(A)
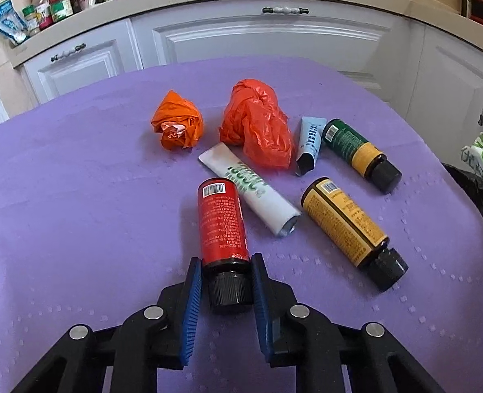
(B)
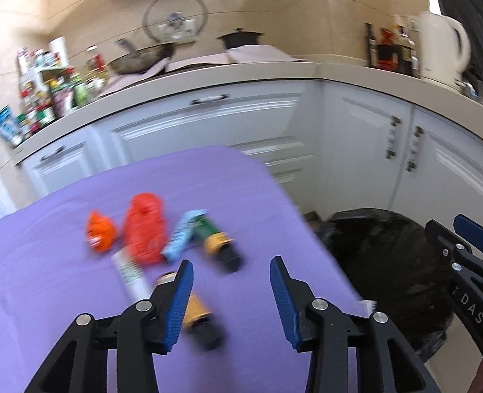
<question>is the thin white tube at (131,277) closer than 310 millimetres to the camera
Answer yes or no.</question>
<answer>Yes.</answer>
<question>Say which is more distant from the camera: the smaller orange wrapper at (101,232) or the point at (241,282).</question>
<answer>The smaller orange wrapper at (101,232).</answer>
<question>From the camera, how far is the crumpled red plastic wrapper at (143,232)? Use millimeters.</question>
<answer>Roughly 189 millimetres.</answer>
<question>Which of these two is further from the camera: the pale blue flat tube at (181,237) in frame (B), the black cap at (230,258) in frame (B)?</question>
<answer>The pale blue flat tube.</answer>
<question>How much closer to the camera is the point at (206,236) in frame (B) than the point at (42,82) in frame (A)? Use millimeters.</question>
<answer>325 millimetres.</answer>
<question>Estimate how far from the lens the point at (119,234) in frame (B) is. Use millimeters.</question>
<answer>Roughly 238 millimetres.</answer>
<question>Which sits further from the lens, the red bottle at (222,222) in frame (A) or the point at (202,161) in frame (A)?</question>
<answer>The point at (202,161) in frame (A).</answer>
